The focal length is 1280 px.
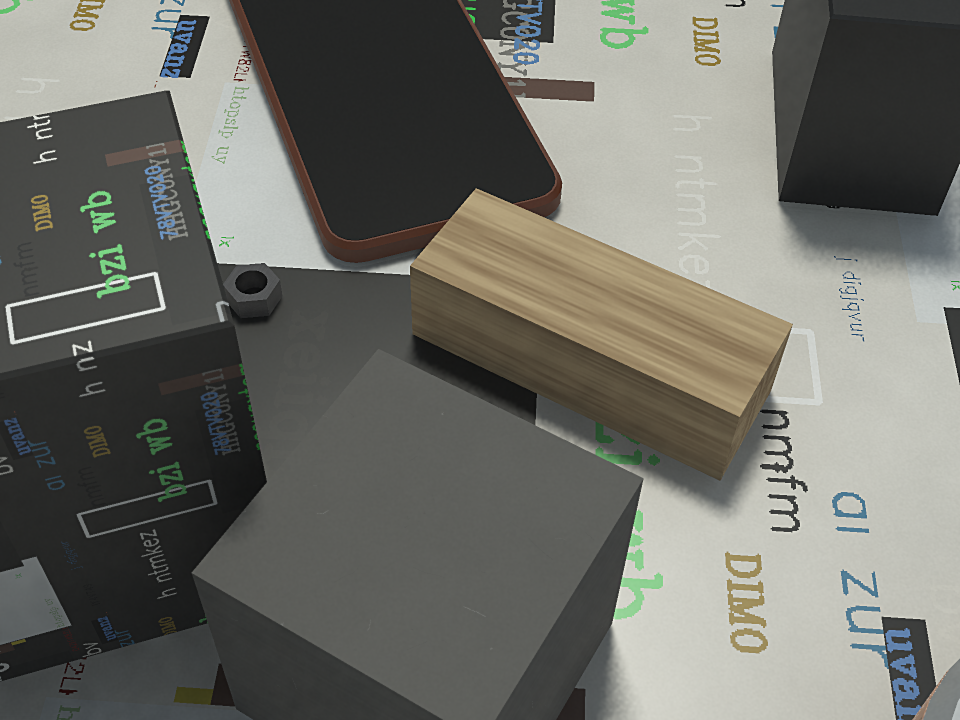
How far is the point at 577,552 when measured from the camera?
225mm

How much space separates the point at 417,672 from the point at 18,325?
0.086m

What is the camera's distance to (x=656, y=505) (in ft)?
0.985

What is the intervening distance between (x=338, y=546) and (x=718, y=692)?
0.096m

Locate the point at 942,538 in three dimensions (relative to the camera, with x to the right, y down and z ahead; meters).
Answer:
(0.107, 0.041, 0.296)

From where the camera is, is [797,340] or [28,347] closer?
[28,347]

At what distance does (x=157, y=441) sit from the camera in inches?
8.84

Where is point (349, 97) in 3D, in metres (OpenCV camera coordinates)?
(-0.038, -0.077, 0.376)

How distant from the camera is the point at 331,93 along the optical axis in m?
0.377

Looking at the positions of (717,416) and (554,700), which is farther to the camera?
(717,416)

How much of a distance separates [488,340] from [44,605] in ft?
0.395

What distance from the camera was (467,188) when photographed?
353 millimetres

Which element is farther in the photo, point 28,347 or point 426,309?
point 426,309

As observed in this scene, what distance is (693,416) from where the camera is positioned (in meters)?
0.293

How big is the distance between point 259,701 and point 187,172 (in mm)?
105

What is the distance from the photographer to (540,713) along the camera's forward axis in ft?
0.803

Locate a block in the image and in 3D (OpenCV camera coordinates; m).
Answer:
(597, 330), at (0.028, -0.007, 0.299)

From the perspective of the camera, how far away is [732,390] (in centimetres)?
28.9
